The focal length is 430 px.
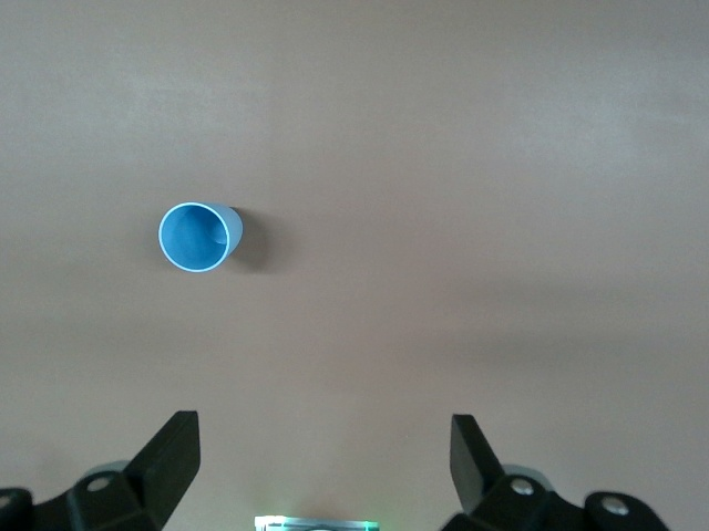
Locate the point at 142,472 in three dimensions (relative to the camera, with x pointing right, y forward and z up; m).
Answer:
(-0.057, 0.112, -0.055)

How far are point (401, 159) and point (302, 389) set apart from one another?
0.351 meters

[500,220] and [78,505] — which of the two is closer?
[78,505]

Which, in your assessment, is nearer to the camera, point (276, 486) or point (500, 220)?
point (500, 220)

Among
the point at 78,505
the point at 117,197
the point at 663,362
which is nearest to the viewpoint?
the point at 78,505

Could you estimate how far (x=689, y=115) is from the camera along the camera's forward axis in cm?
53.6

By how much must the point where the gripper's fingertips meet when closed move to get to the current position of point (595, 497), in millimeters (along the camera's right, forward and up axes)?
(66, -66, 7)

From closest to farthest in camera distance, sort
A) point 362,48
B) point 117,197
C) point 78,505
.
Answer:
point 78,505
point 362,48
point 117,197

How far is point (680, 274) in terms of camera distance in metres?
0.580

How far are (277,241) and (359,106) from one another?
0.669ft

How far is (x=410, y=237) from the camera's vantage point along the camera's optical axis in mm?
572

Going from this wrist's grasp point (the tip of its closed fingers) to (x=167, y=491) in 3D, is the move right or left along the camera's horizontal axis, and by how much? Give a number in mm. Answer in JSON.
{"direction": "left", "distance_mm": 45}

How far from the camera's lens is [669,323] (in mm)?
594

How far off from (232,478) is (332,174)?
1.587 feet

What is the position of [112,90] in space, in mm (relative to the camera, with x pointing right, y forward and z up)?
(-309, 535, 224)

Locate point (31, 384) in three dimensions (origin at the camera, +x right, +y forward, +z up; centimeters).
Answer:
(-47.7, 62.2, -17.2)

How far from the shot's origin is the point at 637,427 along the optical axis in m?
0.629

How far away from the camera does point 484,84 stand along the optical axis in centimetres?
53.0

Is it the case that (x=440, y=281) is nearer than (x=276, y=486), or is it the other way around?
(x=440, y=281)

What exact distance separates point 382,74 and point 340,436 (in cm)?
50.6

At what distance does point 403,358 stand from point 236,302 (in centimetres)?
24.8

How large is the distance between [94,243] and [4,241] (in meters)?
0.122

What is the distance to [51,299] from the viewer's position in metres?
0.594

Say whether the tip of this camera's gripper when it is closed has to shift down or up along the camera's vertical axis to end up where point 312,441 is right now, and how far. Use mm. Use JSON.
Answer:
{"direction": "down", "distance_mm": 202}

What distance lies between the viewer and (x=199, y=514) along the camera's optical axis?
2.194 feet

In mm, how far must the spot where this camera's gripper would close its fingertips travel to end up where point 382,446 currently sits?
522

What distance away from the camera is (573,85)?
53.0cm
